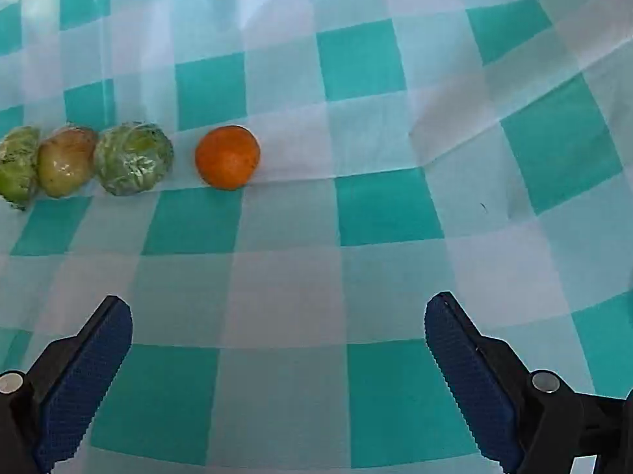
Would you mind estimating how wide the small orange is?
0.039 meters
What's the depth to the green fruit at column 132, row 153?
0.256 meters
What's the range from the camera to the small orange?
0.239 meters
So how far away from us is the yellow-green fruit at column 67, row 153 in this picture?
0.273 meters
